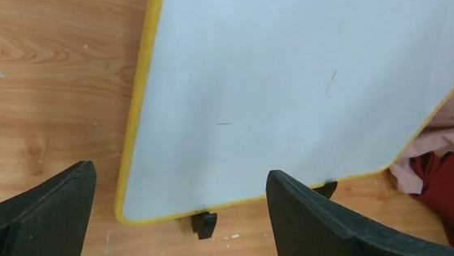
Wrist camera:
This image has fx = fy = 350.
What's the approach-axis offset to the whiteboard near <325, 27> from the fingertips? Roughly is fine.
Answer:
12 cm.
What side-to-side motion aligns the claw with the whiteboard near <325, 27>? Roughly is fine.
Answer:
Right by 9 cm.
